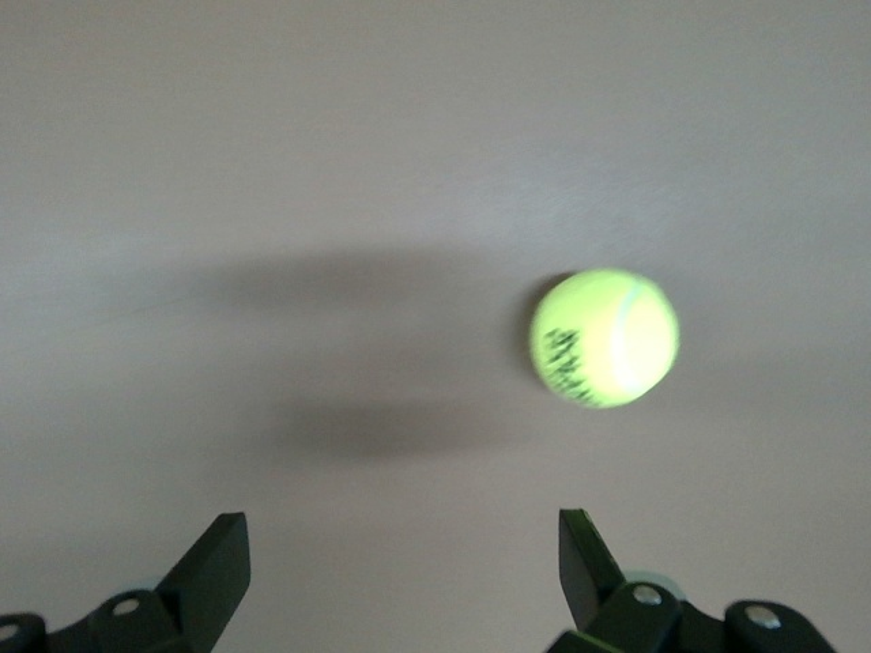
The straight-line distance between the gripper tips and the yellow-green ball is 147 millimetres.
